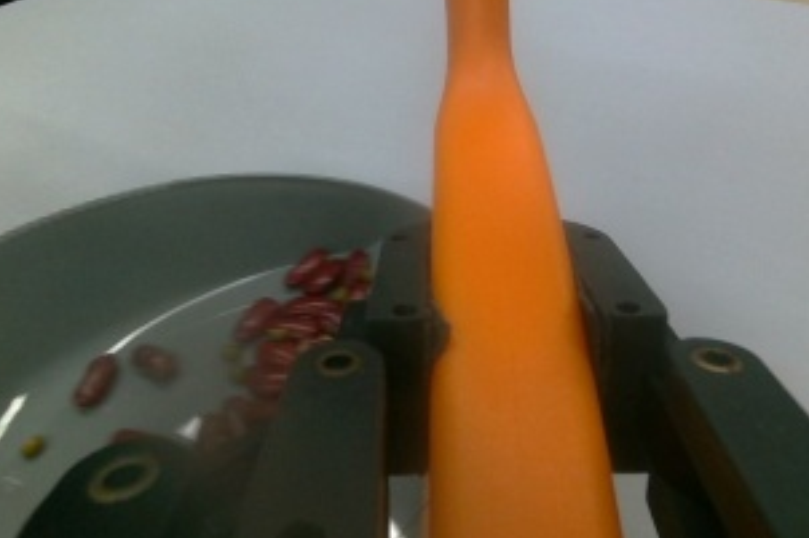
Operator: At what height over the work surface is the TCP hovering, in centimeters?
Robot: To bring its tips level with the work surface, the hand must descend 5.5 centimeters.
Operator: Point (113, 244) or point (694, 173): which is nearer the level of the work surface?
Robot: Of point (113, 244) and point (694, 173), point (694, 173) is lower.
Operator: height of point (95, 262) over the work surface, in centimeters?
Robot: Relative to the work surface, the height of point (95, 262) is 1.9 centimeters.
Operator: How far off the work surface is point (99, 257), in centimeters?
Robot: Point (99, 257) is 2.0 centimeters above the work surface.
